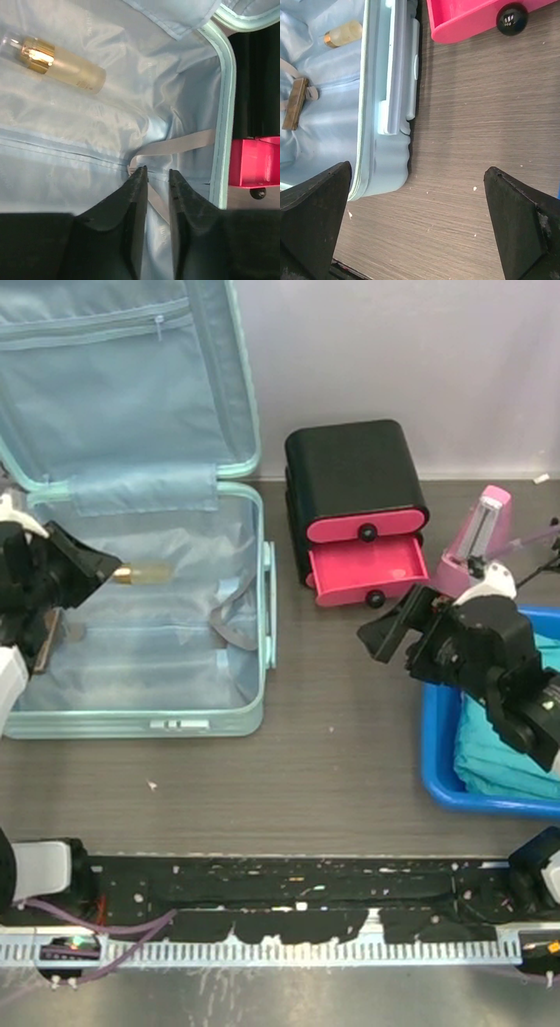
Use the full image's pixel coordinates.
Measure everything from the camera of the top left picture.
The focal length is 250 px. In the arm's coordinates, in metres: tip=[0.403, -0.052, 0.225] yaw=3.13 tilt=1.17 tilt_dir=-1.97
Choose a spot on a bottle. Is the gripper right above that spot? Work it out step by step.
Bottle: pixel (51, 58)
Where the gripper would land: (44, 175)
Gap right in the picture: about -0.012 m (measured in the arm's xy plane; from this camera angle, the point appears right of the landing spot)
Gap up in the picture: about 0.132 m
Picture right, in the arm's axes = (cos(yaw), sin(yaw)) = (cos(3.13), sin(3.13)) = (-1.000, 0.012)
Picture up, in the arm's axes = (-sin(yaw), cos(yaw)) = (-0.012, -1.000)
Move = gap right * picture right + gap up * picture up = -0.012 * (-1.000, 0.012) + 0.132 * (-0.012, -1.000) = (0.010, -0.132) m
Target = tip + move = (0.403, -0.052) + (0.010, -0.132) = (0.413, -0.184) m
Length of the move = sqrt(0.010^2 + (-0.132)^2) = 0.132 m
Lined up (within 0.02 m)? 0.132 >= 0.02, so no
